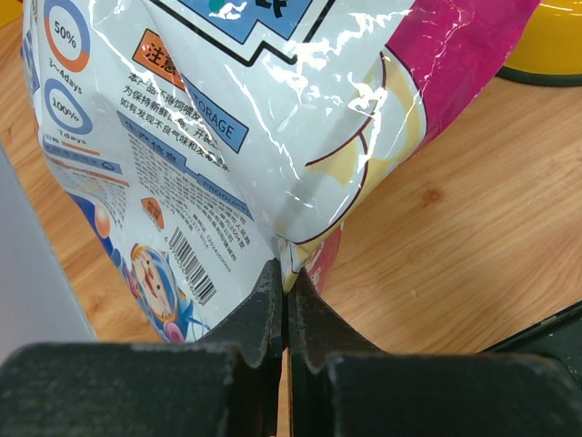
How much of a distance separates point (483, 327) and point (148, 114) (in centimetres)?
27.1

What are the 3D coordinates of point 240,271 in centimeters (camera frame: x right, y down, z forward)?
(-2.0, 2.2, 15.9)

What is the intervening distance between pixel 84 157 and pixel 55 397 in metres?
0.174

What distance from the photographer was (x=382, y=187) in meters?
0.313

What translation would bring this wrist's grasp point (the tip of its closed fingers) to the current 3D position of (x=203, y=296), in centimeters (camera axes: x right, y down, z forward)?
(-3.8, 1.7, 3.0)

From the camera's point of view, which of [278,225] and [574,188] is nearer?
[278,225]

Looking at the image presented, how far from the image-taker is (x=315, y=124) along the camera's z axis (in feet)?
0.331

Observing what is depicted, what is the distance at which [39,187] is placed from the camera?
42.4cm

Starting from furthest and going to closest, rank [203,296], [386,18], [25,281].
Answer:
[25,281] → [203,296] → [386,18]

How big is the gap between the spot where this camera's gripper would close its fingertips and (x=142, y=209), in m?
0.085

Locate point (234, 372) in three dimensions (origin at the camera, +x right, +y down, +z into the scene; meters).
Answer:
(-0.005, 0.013, 0.033)

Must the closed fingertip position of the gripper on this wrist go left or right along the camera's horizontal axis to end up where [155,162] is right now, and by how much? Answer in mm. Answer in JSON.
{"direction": "left", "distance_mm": 53}

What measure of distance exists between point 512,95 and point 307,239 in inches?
9.94

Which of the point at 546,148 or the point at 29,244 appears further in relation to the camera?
the point at 29,244

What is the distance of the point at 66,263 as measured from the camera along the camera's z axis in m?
0.411

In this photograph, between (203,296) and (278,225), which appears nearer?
(278,225)

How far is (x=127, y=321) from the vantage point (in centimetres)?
38.5

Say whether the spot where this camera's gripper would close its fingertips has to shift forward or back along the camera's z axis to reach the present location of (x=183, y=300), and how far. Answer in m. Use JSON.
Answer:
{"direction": "forward", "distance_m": 0.043}

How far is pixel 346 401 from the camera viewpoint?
3.3 cm

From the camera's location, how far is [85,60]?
145 millimetres

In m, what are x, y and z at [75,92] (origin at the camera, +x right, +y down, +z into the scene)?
(-0.086, -0.050, 0.156)

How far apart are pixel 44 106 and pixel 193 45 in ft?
0.336

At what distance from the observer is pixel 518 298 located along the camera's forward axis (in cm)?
28.2

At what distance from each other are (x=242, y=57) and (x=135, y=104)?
2.20 inches

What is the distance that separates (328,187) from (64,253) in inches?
15.76

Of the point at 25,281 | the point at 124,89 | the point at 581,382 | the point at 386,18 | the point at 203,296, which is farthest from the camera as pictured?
the point at 25,281

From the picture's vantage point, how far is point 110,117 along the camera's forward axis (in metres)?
0.155
